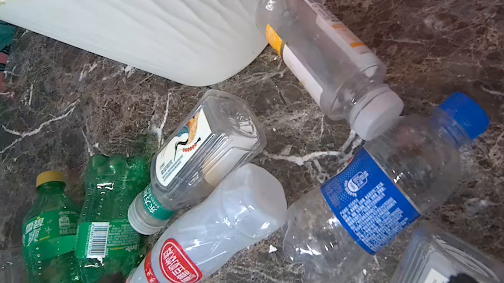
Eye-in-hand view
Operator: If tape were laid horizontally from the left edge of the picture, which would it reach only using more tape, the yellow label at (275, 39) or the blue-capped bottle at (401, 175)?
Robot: the blue-capped bottle
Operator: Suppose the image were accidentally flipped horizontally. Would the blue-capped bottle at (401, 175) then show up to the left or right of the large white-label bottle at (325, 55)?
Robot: left
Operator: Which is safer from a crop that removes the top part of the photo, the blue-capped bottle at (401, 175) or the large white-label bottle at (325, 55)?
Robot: the blue-capped bottle
